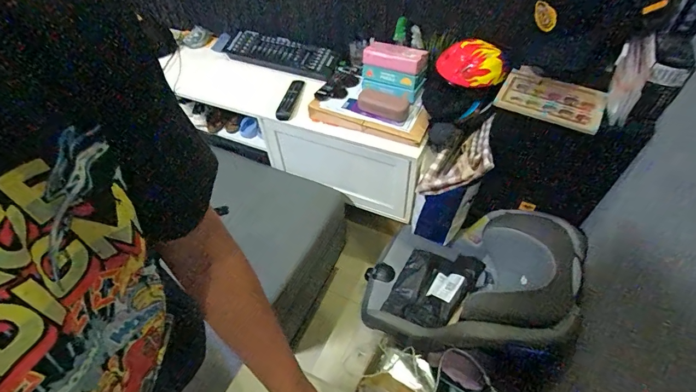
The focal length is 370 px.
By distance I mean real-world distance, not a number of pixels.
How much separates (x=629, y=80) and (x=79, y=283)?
102.4 cm

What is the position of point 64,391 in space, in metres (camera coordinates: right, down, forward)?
(-0.199, 0.137, 0.258)

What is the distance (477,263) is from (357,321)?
1.779 feet

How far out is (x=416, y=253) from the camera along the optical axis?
1366 millimetres

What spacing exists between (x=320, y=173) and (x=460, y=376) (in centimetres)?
79.7

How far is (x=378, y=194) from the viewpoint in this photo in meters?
1.30

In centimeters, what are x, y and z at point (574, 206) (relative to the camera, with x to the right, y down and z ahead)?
(64.2, 3.0, 104.3)

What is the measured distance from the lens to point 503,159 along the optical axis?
110.7 centimetres

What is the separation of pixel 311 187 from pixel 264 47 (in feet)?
1.90

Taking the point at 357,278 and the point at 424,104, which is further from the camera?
the point at 357,278

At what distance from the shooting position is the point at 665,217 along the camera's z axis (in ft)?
2.92

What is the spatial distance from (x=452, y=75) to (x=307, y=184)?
66.2 centimetres

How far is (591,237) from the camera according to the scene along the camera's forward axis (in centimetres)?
101.6

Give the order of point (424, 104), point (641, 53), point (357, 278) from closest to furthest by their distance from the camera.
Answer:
1. point (641, 53)
2. point (424, 104)
3. point (357, 278)

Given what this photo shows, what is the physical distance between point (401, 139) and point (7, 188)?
3.240 ft

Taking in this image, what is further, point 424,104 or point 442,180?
point 424,104

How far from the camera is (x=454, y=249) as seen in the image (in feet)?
4.29

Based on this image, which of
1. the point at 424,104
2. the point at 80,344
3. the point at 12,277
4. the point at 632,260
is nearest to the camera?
the point at 12,277

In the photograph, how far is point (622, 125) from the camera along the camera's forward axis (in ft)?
2.82

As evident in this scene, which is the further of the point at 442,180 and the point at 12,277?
the point at 442,180

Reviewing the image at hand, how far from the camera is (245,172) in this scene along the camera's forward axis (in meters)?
1.44

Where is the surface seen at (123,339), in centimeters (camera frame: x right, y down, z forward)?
(-19.5, 12.5, 32.0)

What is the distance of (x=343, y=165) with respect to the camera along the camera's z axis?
1273mm
